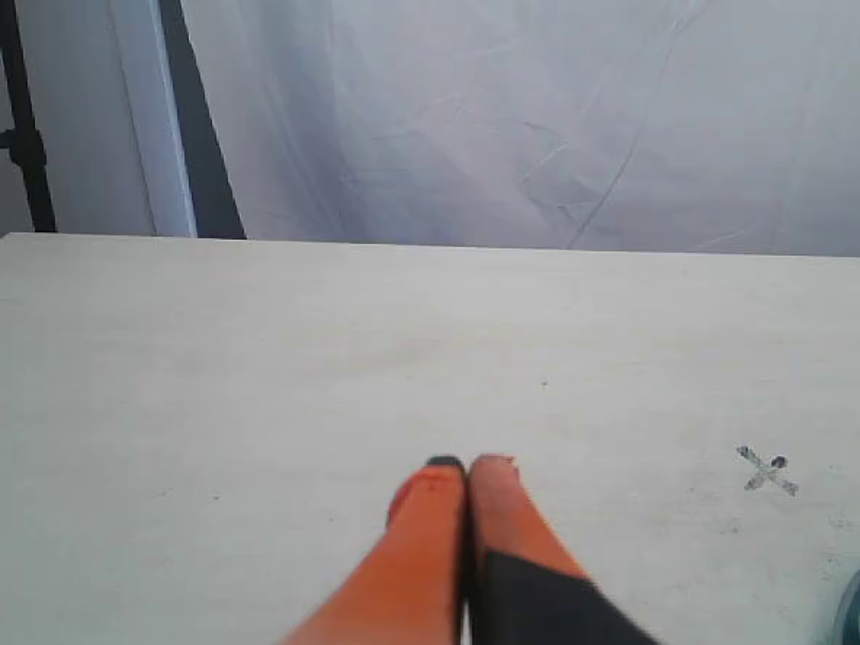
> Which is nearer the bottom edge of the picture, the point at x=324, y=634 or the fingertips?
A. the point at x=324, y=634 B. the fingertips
A
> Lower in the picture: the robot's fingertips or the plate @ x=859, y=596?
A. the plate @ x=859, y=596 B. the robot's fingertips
A
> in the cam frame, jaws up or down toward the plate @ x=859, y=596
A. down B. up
A
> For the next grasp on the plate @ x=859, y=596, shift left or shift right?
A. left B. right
B
